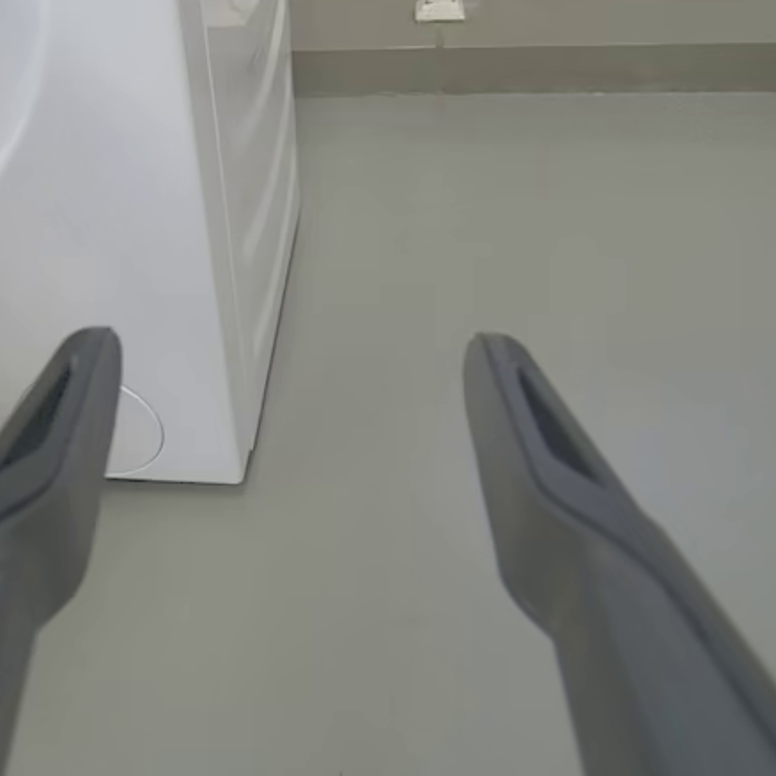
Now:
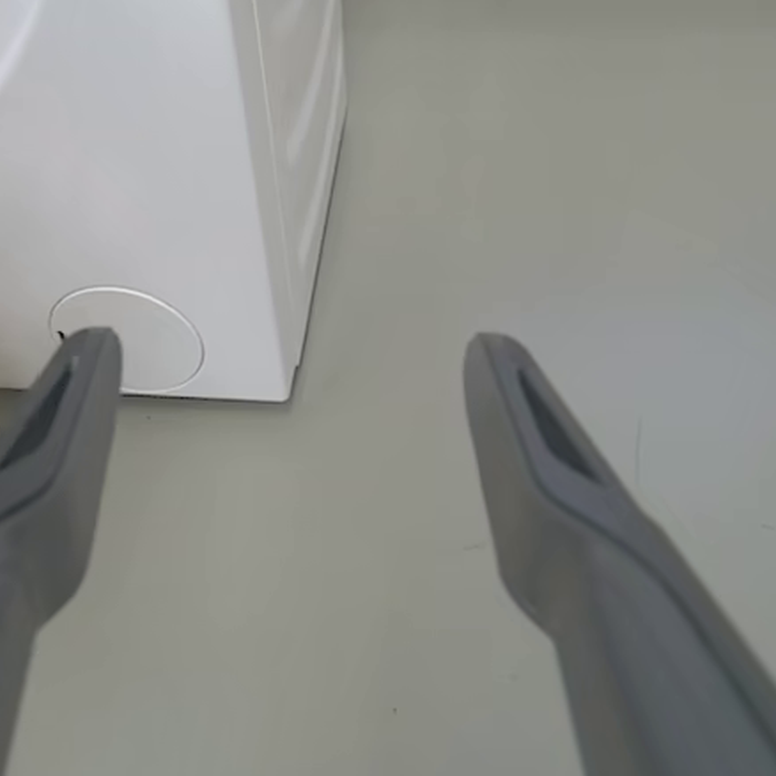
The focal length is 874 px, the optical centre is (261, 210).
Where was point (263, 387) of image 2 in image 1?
[219, 469]
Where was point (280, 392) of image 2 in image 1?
[236, 475]
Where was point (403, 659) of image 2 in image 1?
[344, 729]
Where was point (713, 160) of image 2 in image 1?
[633, 264]
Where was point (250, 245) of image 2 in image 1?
[207, 336]
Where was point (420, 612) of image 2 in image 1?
[361, 684]
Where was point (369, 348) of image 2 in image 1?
[317, 436]
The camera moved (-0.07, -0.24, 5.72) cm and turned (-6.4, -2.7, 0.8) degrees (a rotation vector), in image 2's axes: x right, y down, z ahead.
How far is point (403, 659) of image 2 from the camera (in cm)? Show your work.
In image 1: (344, 729)
Lens distortion: small
Corrected for the turn = (344, 729) rotated by (6.4, 2.7, -0.8) degrees = (386, 606)
Parallax in y = 606 - 659 = -53 px
Pixels from centre = 606 - 210 = 396 px
Depth = (focal length * move down - pixels from centre * move ahead) / parallax = (874 * (-0.24) - 396 * 5.72) / (-53) = (-209.76 - 2265.12) / (-53) = -2474.88 / (-53) = 46.7 cm
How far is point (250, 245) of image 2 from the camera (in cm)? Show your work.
In image 1: (207, 336)
Lens distortion: small
Corrected for the turn = (207, 336) rotated by (6.4, 2.7, -0.8) degrees = (250, 238)
Parallax in y = 238 - 245 = -7 px, too small to triangulate
Depth ≈ 50.4 cm
